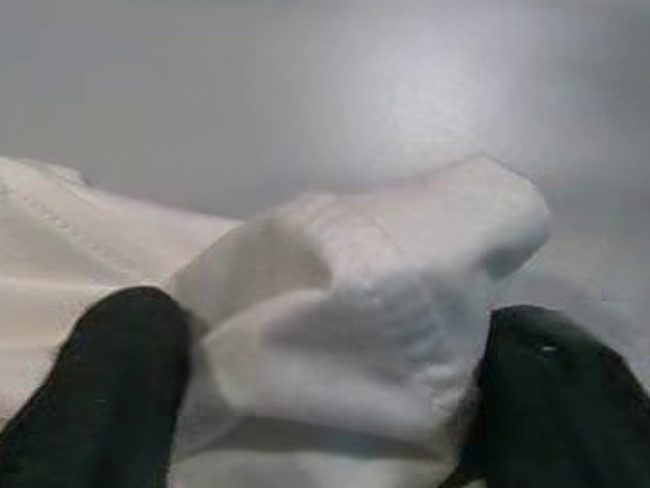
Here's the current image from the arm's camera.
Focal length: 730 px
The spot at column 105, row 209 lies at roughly 121 mm from the camera.
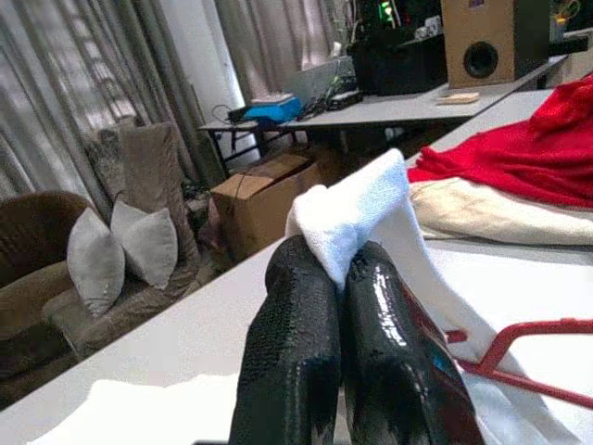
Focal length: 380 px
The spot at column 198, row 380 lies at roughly 364 mm from the camera.
